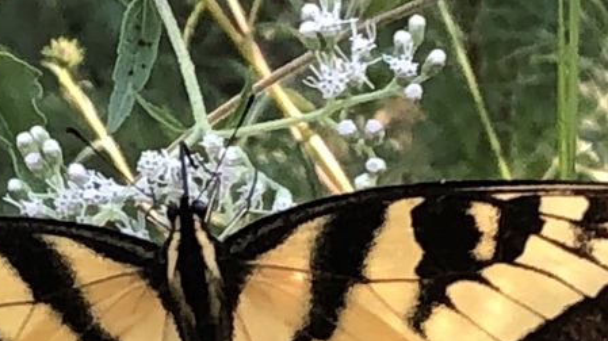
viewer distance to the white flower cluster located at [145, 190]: 225 millimetres
